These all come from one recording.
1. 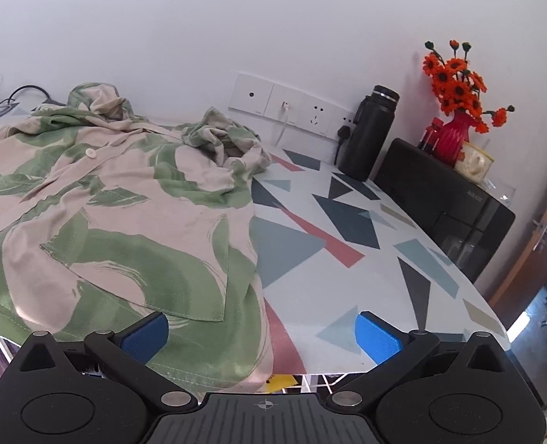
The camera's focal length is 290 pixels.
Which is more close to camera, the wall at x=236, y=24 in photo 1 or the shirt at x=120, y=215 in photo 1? The shirt.
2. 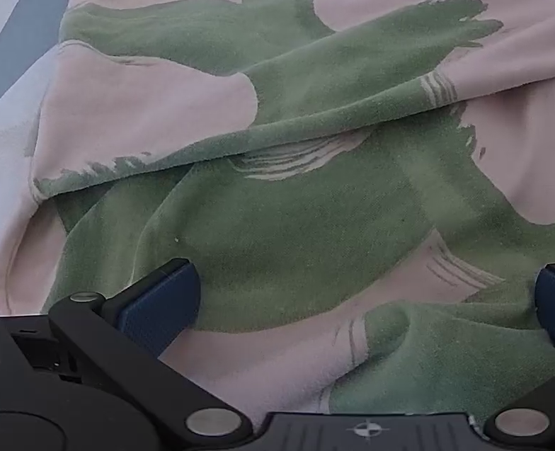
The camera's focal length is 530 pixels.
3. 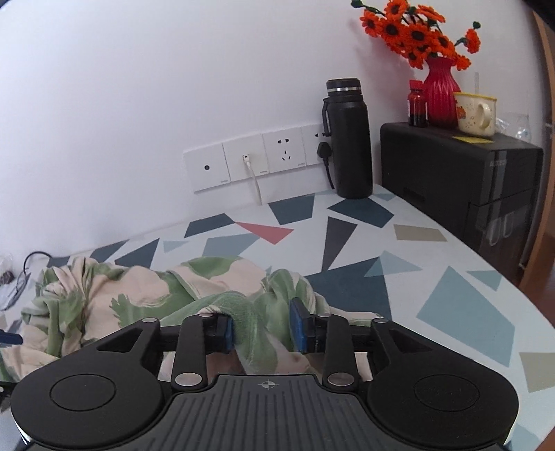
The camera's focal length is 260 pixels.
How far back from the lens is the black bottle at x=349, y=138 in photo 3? The camera is 18.0 inches from the black bottle at x=349, y=138 in photo 3.
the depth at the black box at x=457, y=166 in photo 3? Close to 12.4 inches.
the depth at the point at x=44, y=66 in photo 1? The camera is 19.3 inches from the point at x=44, y=66 in photo 1.
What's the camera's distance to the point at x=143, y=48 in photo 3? Its depth is about 15.4 inches.
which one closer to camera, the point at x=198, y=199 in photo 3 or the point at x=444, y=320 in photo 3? The point at x=444, y=320 in photo 3 is nearer.
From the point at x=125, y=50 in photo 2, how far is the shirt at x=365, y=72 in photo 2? About 4.1 inches apart.
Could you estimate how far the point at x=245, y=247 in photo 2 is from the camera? Around 6.2 inches.
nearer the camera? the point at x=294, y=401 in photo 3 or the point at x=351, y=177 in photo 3 That would be the point at x=294, y=401 in photo 3.
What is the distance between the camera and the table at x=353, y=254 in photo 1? 13.7 inches or so.
